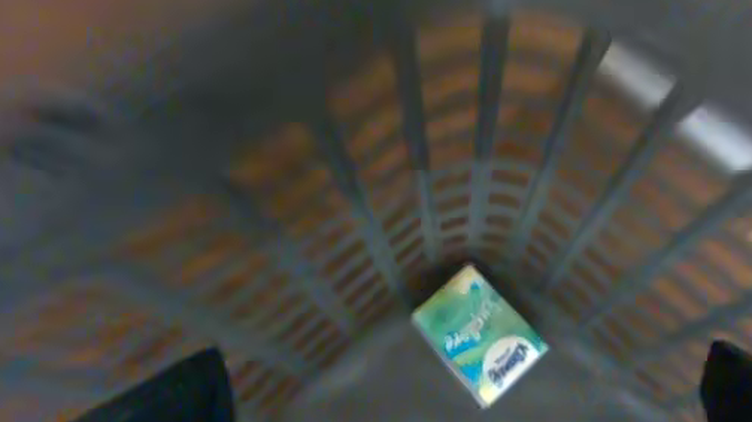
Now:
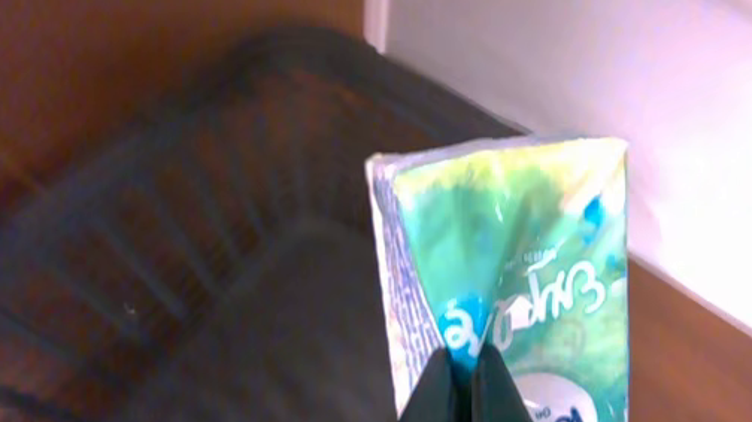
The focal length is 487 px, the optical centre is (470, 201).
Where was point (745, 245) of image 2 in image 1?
out of view
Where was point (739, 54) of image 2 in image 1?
out of view
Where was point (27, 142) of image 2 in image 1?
out of view
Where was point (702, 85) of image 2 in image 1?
out of view
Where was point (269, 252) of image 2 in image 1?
[394, 317]
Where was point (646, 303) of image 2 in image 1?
out of view
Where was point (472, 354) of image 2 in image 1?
moved
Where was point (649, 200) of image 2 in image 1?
out of view
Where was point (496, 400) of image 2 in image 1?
on the gripper
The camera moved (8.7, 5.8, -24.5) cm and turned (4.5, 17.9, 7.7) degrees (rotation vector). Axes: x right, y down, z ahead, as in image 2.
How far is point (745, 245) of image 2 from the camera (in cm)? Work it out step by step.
In image 1: out of view, so can't triangulate
Depth by eye ~ 59.1 cm
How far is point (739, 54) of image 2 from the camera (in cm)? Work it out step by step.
In image 1: out of view, so can't triangulate
Depth by eye ~ 45.7 cm
